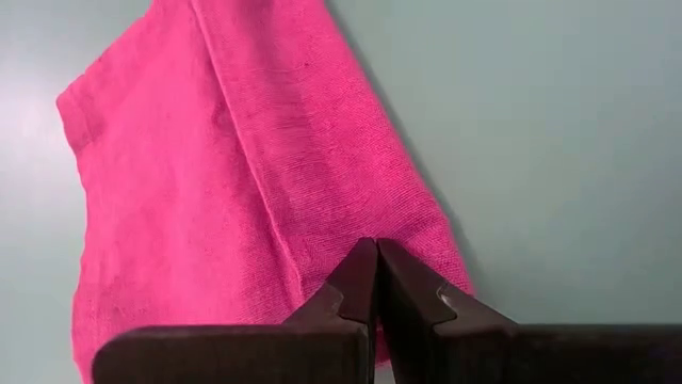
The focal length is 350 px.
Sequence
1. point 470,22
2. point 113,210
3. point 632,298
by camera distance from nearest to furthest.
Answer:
point 632,298, point 470,22, point 113,210

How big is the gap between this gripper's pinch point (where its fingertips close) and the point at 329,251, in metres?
0.02

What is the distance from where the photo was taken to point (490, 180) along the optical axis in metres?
0.10

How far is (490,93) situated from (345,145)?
0.05 m

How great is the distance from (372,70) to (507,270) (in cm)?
8.1

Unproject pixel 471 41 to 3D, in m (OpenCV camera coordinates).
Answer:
(0.040, -0.049, 0.109)

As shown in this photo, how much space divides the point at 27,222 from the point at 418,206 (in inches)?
10.65

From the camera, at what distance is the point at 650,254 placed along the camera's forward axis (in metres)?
0.08

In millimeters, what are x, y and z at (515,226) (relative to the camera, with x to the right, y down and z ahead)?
(47, 9, 95)

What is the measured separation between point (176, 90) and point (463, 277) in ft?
0.51

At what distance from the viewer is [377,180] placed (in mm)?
115

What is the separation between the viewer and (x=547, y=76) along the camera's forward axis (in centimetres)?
9.7

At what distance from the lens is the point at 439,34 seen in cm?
11.5

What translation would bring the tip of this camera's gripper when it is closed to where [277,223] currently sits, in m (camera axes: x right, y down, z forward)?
(-0.034, -0.009, 0.014)

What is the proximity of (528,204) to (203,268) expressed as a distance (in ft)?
0.39

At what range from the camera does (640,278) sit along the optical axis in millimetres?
80

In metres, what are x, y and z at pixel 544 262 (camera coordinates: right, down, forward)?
(0.053, 0.018, 0.090)

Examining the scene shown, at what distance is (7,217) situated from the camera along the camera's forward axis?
24.8 cm

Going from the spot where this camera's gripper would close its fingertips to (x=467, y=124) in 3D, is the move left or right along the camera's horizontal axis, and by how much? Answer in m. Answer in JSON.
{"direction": "right", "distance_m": 0.028}

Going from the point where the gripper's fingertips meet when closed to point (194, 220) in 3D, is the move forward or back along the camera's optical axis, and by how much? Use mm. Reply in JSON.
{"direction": "forward", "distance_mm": 37}

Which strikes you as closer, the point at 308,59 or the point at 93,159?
the point at 308,59

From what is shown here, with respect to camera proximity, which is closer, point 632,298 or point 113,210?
point 632,298

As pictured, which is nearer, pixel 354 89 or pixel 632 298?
pixel 632 298

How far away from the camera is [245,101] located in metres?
0.14

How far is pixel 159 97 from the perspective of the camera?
0.17 metres

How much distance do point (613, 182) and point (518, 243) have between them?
0.089ft

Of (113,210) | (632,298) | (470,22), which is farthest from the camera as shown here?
(113,210)
